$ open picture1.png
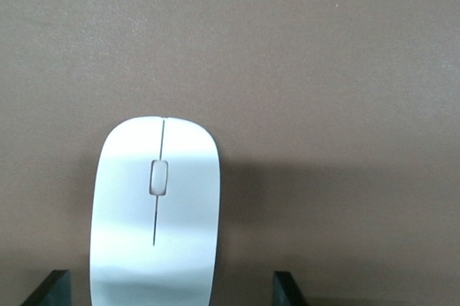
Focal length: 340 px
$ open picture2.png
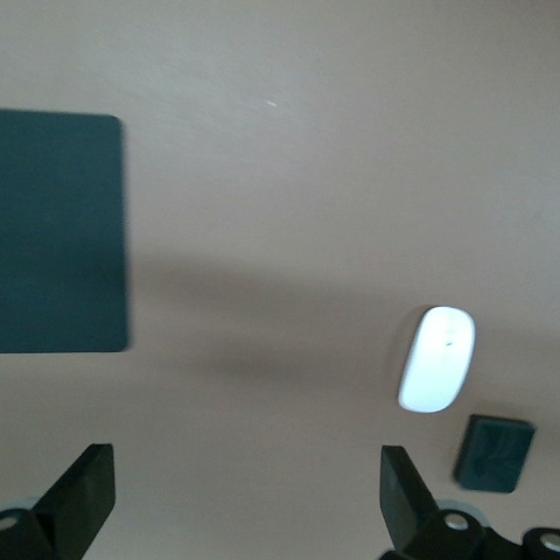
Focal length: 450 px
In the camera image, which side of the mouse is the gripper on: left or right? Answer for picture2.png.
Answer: Left
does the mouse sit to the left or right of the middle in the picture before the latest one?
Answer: Left
